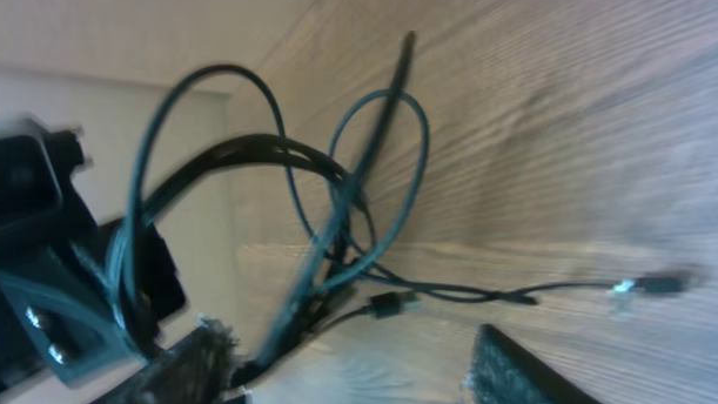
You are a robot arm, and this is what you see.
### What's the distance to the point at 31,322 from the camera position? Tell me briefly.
Measured from the camera, the point at 31,322 is 17.7 cm away.

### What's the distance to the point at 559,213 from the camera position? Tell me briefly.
Measured from the camera, the point at 559,213 is 29.6 cm away.

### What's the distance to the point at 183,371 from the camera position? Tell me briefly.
Measured from the camera, the point at 183,371 is 6.9 cm away.

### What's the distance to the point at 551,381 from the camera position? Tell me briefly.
Measured from the camera, the point at 551,381 is 6.6 cm away.

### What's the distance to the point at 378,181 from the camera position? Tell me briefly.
Measured from the camera, the point at 378,181 is 48.0 cm away.

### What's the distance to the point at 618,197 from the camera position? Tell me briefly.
Measured from the camera, the point at 618,197 is 26.2 cm away.

